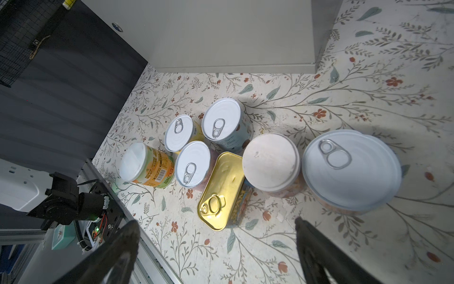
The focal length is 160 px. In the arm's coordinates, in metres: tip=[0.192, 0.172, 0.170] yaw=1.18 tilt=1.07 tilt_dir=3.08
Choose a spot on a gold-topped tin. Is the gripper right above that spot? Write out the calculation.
Gold-topped tin: pixel (225, 189)
Going straight down, the gripper lands at: (277, 230)
Gap right in the picture ≈ -0.055 m
Gap up in the picture ≈ 0.049 m
Picture right, in the arm's axes = (cos(yaw), sin(yaw)) = (cos(1.18), sin(1.18)) = (0.381, 0.925)
Picture up, in the arm's axes = (-sin(yaw), cos(yaw)) = (-0.925, 0.381)
Move = gap right × picture right + gap up × picture up = -0.055 × (0.381, 0.925) + 0.049 × (-0.925, 0.381) = (-0.066, -0.032) m
New position = tip + move = (0.192, 0.172) + (-0.066, -0.032) = (0.126, 0.140) m
Length of the move = √((-0.066)² + (-0.032)²) = 0.073 m
Lined up (within 0.02 m)? 0.073 ≥ 0.02, so no
